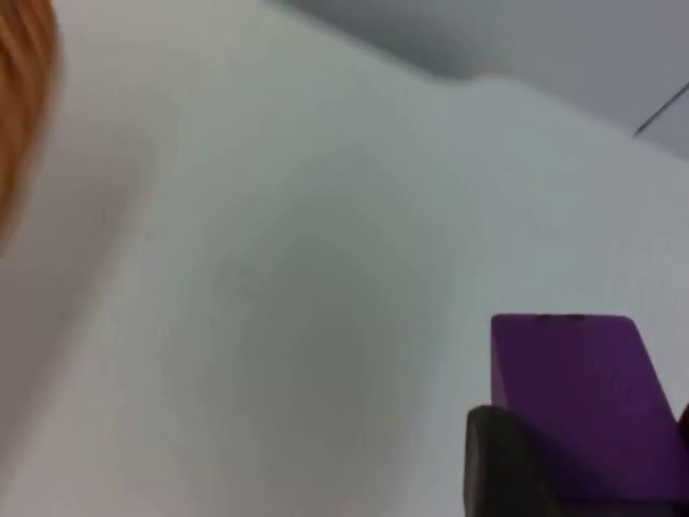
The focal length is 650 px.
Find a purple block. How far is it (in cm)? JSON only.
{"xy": [575, 376], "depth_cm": 11.9}
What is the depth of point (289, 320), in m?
0.385
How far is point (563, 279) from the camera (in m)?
0.442
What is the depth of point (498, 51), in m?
0.473
